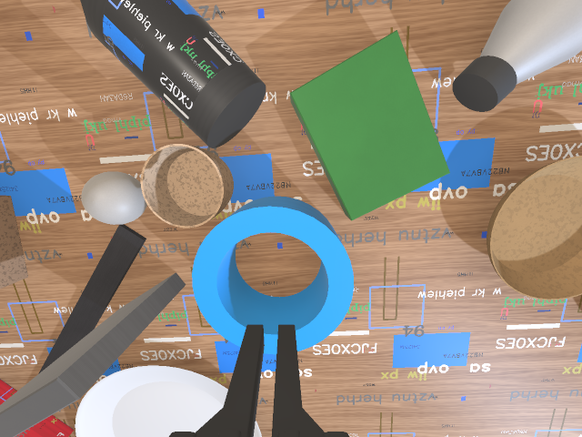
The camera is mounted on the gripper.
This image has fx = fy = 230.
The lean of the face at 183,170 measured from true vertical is 90 degrees.
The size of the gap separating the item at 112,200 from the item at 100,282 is 0.5 in.
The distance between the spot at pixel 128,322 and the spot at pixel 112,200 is 3.2 in.
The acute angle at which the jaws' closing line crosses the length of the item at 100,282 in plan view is 55 degrees.
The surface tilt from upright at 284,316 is 0 degrees.
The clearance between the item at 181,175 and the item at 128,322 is 2.2 in.
